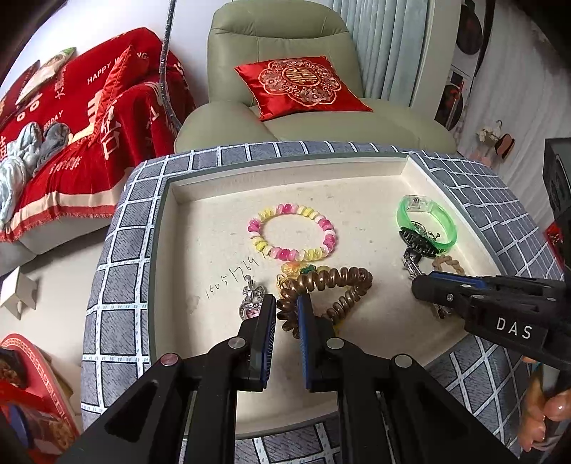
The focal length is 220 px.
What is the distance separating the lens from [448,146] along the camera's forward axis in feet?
1.92

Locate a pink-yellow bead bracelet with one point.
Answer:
(293, 232)

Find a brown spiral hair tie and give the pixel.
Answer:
(331, 280)

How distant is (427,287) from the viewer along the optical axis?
13.4cm

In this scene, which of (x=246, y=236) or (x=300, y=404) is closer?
(x=300, y=404)

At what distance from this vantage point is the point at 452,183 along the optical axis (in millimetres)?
274

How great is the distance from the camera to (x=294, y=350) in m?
0.13

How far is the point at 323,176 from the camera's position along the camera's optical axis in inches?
9.18

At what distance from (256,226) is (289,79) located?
0.72 meters

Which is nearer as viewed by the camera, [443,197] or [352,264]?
[352,264]

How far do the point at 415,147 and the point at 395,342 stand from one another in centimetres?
65.8

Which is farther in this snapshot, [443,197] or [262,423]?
[443,197]

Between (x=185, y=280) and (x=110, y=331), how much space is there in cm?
8.0

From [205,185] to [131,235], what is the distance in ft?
0.30

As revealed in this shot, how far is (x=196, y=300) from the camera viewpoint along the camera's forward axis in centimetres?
14.7

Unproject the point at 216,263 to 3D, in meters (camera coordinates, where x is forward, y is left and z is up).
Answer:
(0.167, 0.056, -0.015)

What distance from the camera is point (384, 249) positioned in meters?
0.18

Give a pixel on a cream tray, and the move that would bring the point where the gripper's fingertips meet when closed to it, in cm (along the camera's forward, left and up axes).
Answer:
[200, 186], offset (7.1, 8.7, 9.3)

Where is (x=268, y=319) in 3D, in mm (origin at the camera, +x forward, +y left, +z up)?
(94, 9, -33)

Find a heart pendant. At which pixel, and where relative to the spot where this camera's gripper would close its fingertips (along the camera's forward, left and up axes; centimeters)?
(251,303), offset (1.2, 2.4, -0.5)

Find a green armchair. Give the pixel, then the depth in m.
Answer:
(285, 71), 0.629 m

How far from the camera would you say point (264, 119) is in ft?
2.05
